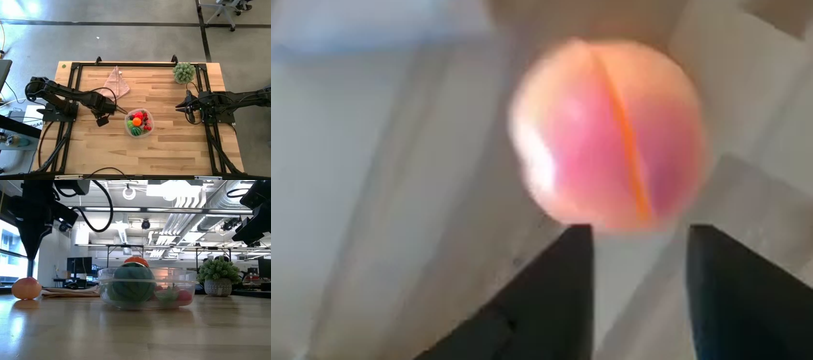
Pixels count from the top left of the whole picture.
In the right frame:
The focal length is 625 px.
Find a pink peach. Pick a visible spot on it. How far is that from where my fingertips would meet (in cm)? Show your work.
Where the fingertips would meet: pixel (653, 260), depth ≈ 11.0 cm
Pink peach: pixel (607, 157), depth ≈ 15.6 cm
Ahead = object depth - fingertip depth = 15.6 - 11.0 = 4.6 cm
Right of the fingertips ≈ -0.7 cm
Down from the fingertips ≈ -1.8 cm
Distance = √(ahead² + right² + down²) = √(4.6² + (-0.7)² + (-1.8)²) = 5.0 cm
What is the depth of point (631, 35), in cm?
18.5
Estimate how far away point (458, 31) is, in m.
0.184
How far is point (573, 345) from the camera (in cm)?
7.5
